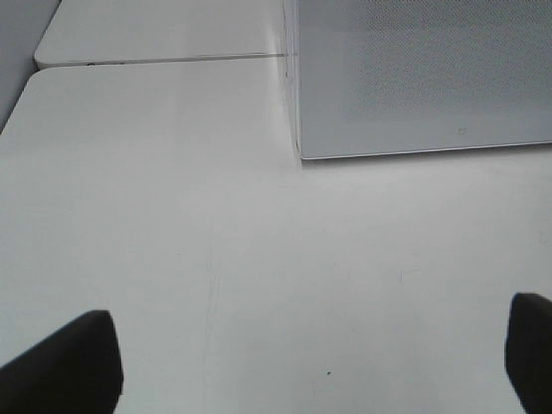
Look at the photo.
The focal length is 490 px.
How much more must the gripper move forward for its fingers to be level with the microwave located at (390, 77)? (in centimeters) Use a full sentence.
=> The forward offset of the microwave located at (390, 77) from the gripper's fingertips along the approach axis is 36.2 centimeters.
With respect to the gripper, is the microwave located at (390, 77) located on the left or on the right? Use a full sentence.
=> Horizontally, the microwave located at (390, 77) is offset from the gripper to the right.
